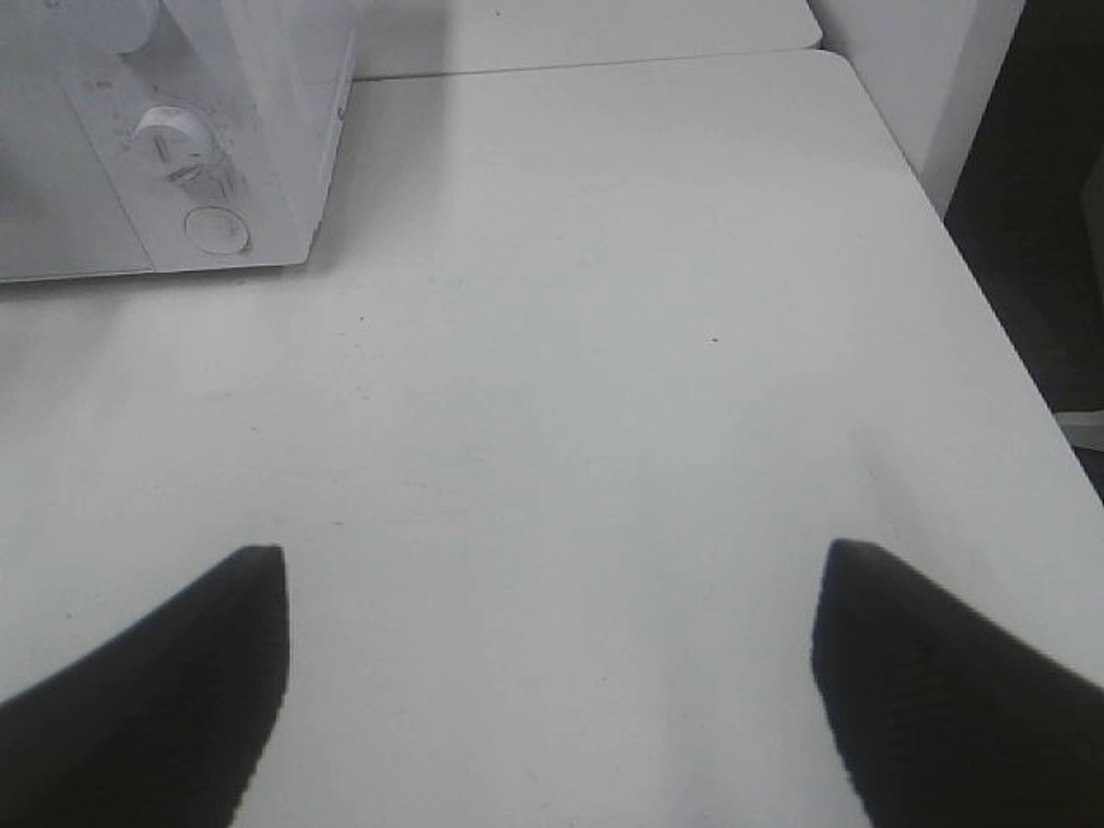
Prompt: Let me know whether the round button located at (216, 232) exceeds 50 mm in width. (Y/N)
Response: N

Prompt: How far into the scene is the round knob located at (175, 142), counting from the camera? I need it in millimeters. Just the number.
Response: 442

